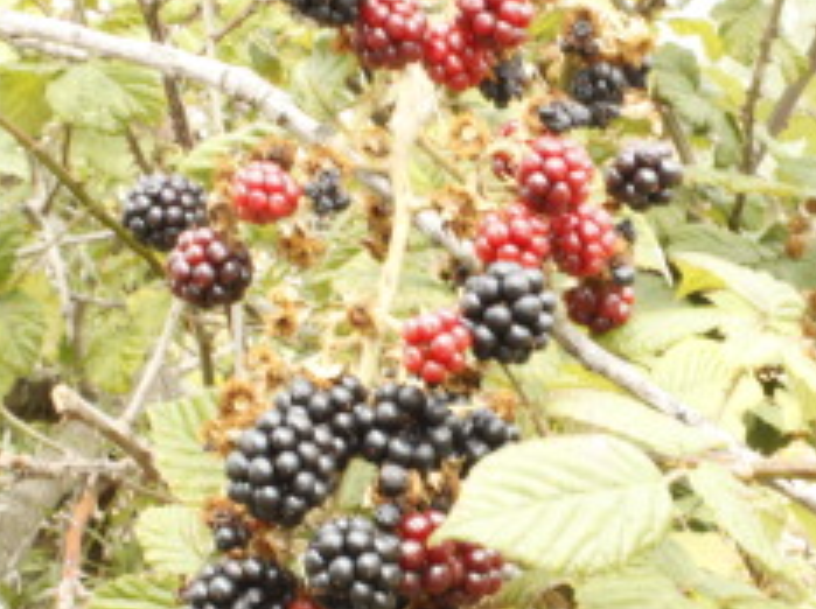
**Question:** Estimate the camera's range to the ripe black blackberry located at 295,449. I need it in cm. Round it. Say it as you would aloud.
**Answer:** Twenty-seven centimetres

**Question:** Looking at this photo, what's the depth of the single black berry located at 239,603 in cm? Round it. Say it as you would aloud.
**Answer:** Twenty-eight centimetres

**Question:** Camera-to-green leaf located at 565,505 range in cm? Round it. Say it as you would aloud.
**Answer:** Twenty-seven centimetres

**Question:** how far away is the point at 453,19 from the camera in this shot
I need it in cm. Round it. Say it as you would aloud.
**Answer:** Thirty-three centimetres

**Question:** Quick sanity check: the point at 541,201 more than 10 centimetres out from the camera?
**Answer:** Yes

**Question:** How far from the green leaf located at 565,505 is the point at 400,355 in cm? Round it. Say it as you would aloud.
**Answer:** Four centimetres

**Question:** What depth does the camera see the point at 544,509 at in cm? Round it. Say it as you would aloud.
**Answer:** Twenty-six centimetres

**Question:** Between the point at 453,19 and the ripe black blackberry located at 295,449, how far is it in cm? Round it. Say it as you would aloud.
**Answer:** Nine centimetres

